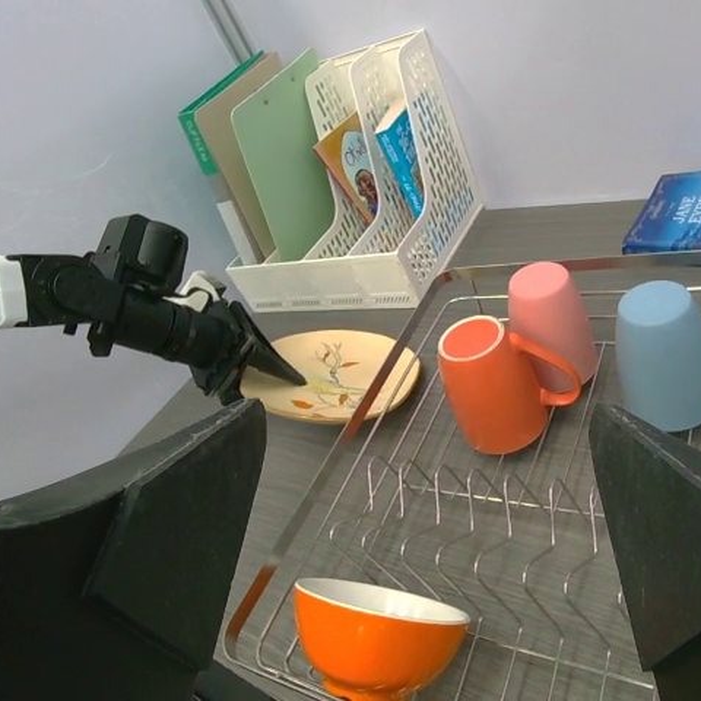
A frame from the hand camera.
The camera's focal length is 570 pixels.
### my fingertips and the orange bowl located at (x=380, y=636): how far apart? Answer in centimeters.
22.2

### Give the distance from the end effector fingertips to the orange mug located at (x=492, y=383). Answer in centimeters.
31.3

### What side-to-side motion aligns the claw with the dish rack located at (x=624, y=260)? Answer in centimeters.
17.7 right

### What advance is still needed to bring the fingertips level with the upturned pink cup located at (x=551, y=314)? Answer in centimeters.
25.1

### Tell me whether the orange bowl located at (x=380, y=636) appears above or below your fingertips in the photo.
below

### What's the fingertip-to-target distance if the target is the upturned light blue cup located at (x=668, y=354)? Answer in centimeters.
31.3

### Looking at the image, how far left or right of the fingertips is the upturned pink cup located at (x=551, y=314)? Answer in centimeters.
9.9 right

